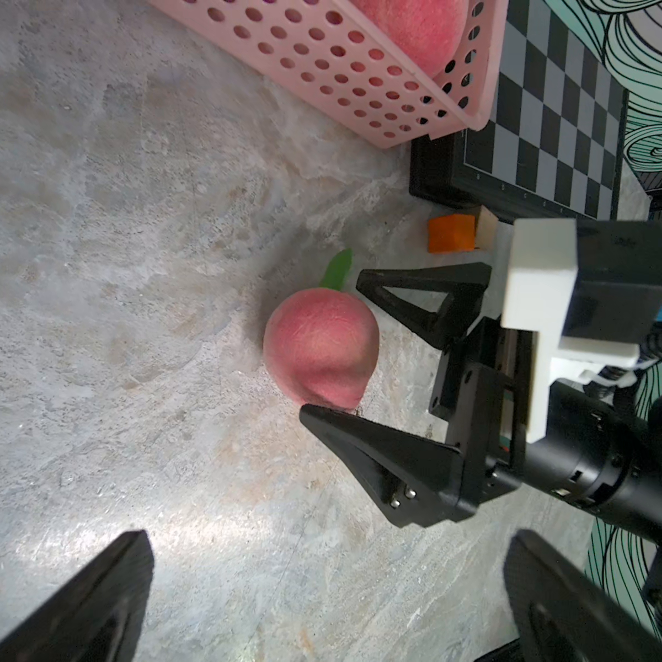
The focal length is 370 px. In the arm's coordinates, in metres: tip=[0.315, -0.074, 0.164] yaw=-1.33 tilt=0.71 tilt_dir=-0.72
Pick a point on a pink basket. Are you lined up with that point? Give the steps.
Pink basket: pixel (315, 44)
Spot straight below the gripper: (169, 405)
Gap right in the image ~ 0.071 m
Gap up in the image ~ 0.195 m
Image right, in the arm's axes = (cos(yaw), sin(yaw)) = (cos(-1.33), sin(-1.33)) = (0.238, -0.971)
Image up, in the arm's axes = (-sin(yaw), cos(yaw)) = (0.971, 0.238)
Move = gap right * image right + gap up * image up = 0.071 * (0.238, -0.971) + 0.195 * (0.971, 0.238) = (0.206, -0.023) m
Target = tip + move = (0.315, -0.074) + (0.206, -0.023) = (0.521, -0.097) m
Length of the move = sqrt(0.206**2 + (-0.023)**2) = 0.207 m
Lined up (within 0.02 m)? 0.207 >= 0.02, so no
